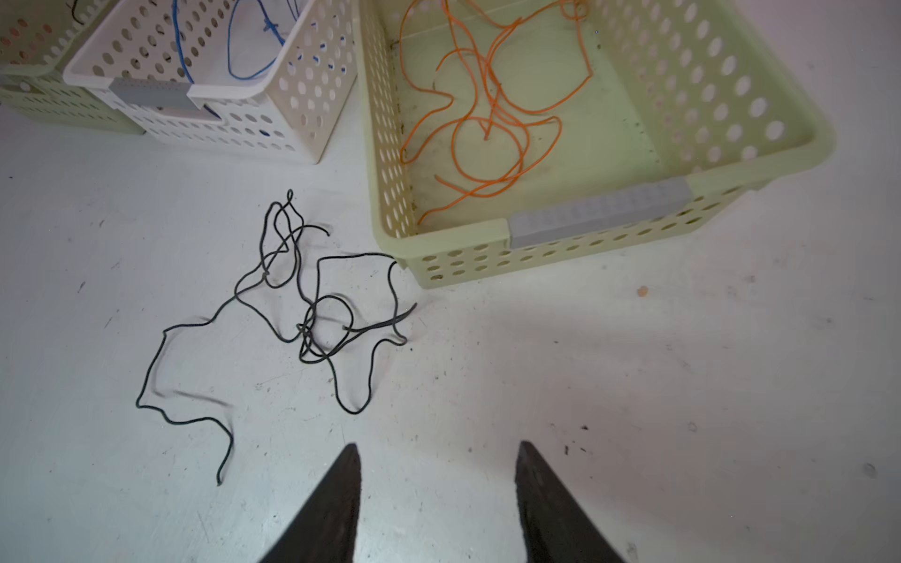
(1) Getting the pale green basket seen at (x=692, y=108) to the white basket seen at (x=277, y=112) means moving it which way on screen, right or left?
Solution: left
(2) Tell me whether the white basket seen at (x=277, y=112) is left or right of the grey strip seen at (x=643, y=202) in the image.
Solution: left
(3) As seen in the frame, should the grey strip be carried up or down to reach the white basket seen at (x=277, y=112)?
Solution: up
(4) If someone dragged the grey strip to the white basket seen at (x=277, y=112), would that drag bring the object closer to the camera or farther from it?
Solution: farther
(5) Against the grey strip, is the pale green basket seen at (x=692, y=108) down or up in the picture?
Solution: up
